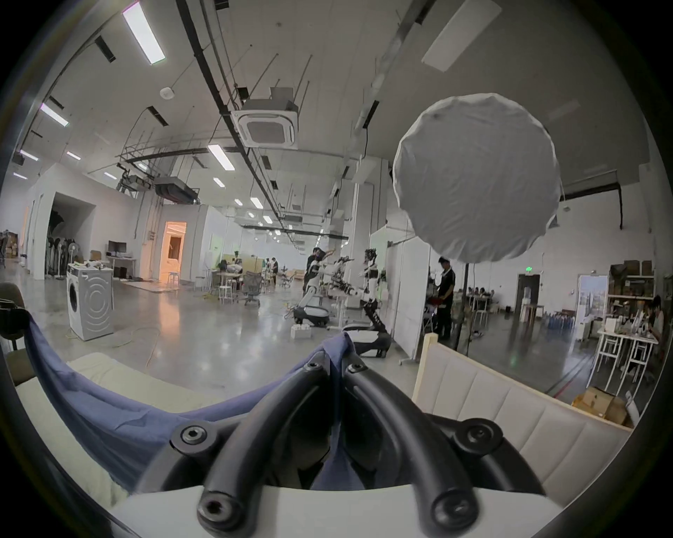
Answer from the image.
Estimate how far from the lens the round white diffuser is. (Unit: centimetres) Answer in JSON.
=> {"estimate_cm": 65}
